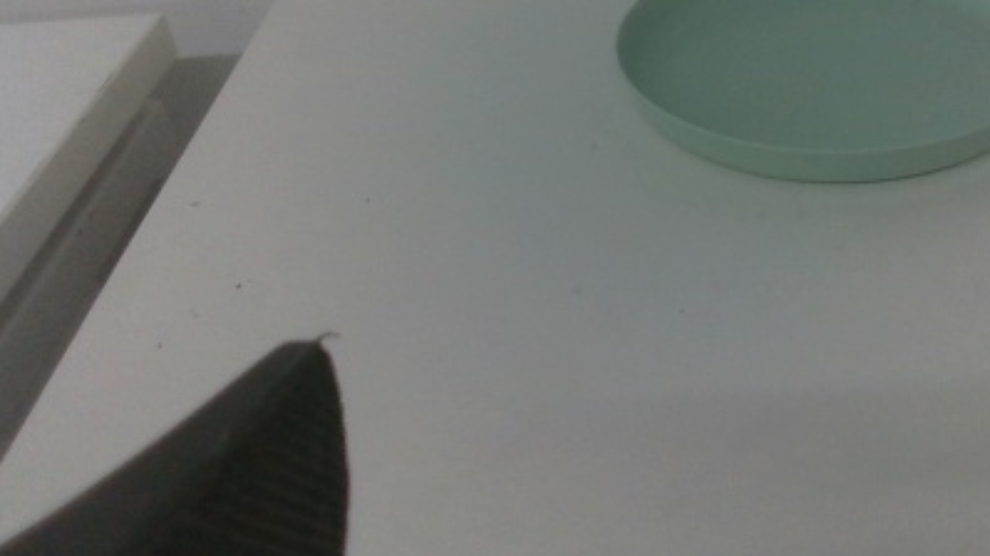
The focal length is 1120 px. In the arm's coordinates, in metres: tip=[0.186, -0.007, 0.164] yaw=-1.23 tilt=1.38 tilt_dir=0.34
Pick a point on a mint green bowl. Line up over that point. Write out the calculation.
Mint green bowl: at (847, 58)
Going straight down, the gripper lands: below the image
Error right in the image ≈ 0.075 m
Error up in the image ≈ 0.334 m
Image right, in the arm's axes = (cos(yaw), sin(yaw)) = (cos(-1.23), sin(-1.23)) = (0.334, -0.942)
Image up, in the arm's axes = (-sin(yaw), cos(yaw)) = (0.942, 0.334)
Move = error right × image right + error up × image up = 0.075 × (0.334, -0.942) + 0.334 × (0.942, 0.334) = (0.340, 0.041) m
Target = tip + move = (0.186, -0.007) + (0.340, 0.041) = (0.526, 0.034) m
Length of the move = √(0.340² + 0.041²) = 0.342 m
Lined up already (within 0.02 m)? 0.342 ≥ 0.02, so no
